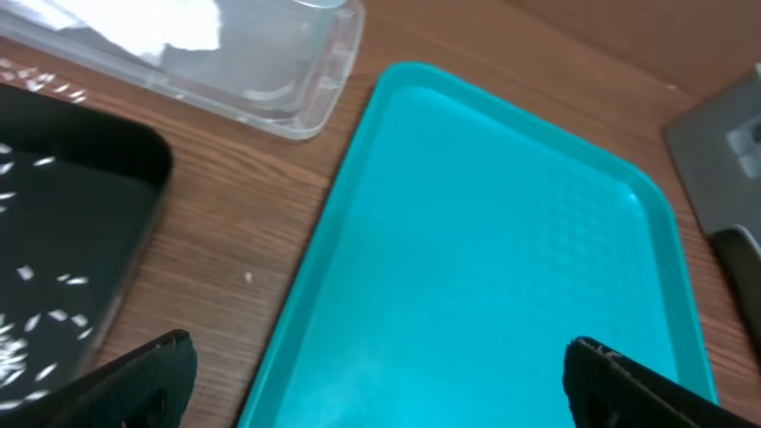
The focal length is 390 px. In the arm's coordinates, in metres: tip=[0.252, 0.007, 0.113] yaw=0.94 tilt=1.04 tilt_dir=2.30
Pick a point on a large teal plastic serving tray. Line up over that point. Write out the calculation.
Large teal plastic serving tray: at (495, 250)
Spot straight below the gripper: (296, 400)
Offset right in the picture ≈ 0.133 m
Offset up in the picture ≈ 0.106 m
Picture right, in the arm's axes = (cos(yaw), sin(yaw)) = (cos(0.94), sin(0.94)) = (0.590, 0.808)
Picture up, in the arm's axes = (-sin(yaw), cos(yaw)) = (-0.808, 0.590)
Move = offset right * picture right + offset up * picture up = 0.133 * (0.590, 0.808) + 0.106 * (-0.808, 0.590) = (-0.007, 0.170) m
New position = tip + move = (0.252, 0.007) + (-0.007, 0.170) = (0.245, 0.177) m
Length of the move = sqrt((-0.007)^2 + 0.170^2) = 0.170 m
Lined up before the move (within 0.02 m)? 0.170 >= 0.02, so no
